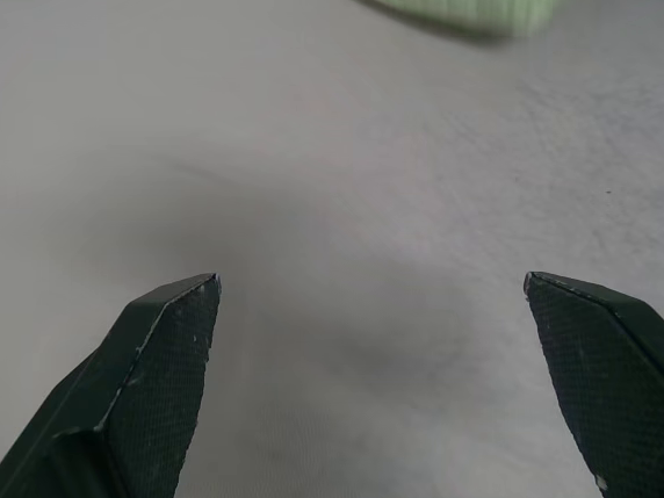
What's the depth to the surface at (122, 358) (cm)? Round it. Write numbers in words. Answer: six centimetres
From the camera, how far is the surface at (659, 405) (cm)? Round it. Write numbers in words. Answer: six centimetres
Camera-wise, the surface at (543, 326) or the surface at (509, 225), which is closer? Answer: the surface at (543, 326)
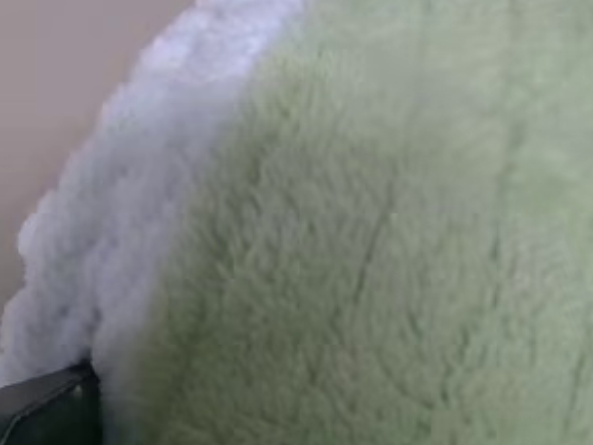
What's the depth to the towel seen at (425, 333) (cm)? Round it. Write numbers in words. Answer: nine centimetres
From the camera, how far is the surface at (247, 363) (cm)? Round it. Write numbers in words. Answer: nine centimetres
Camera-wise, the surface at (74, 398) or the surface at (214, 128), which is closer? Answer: the surface at (74, 398)
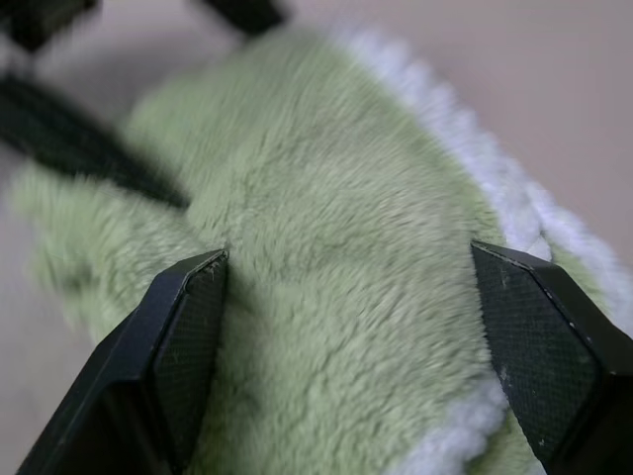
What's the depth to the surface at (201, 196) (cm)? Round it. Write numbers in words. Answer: ten centimetres
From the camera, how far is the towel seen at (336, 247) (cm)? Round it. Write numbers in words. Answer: nine centimetres
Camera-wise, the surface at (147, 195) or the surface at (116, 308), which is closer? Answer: the surface at (116, 308)
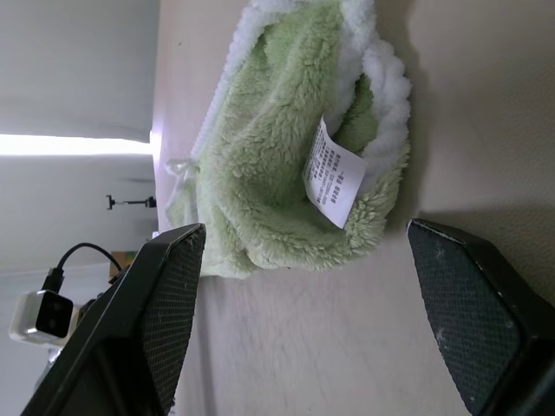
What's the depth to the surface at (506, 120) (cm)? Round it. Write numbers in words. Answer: eight centimetres
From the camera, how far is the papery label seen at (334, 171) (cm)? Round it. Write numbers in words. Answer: ten centimetres
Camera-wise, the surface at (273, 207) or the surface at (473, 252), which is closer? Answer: the surface at (473, 252)
